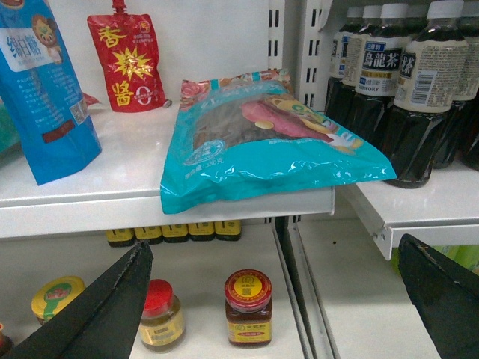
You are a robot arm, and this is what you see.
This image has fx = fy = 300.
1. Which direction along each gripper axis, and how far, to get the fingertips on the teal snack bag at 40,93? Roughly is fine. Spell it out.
left: twenty centimetres / up: zero centimetres / forward: twenty-one centimetres
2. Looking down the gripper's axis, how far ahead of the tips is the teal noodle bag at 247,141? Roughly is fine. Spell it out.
twenty centimetres
